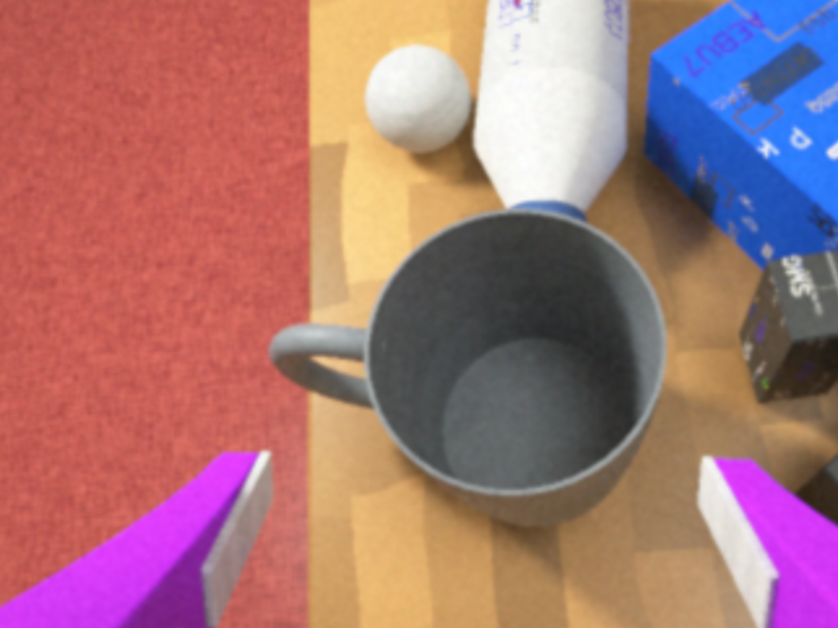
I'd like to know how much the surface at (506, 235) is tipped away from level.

89 deg.

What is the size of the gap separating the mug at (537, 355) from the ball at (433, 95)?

83 millimeters.

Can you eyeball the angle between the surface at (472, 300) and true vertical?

4 deg.

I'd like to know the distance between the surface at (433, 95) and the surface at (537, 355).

108 millimeters.

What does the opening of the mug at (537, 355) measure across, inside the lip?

77 millimeters.

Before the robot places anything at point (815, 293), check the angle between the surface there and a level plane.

0 deg.

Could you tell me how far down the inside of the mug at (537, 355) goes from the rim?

83 millimeters.

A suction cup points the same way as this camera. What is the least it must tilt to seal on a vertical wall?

64 deg.

